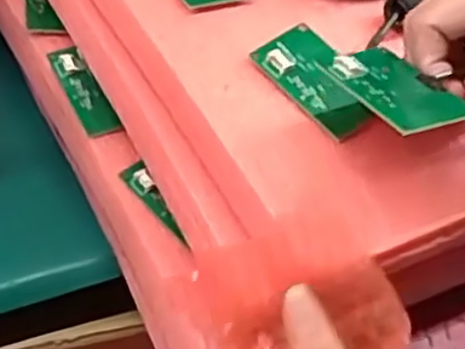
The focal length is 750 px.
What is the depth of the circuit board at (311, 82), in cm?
41.1
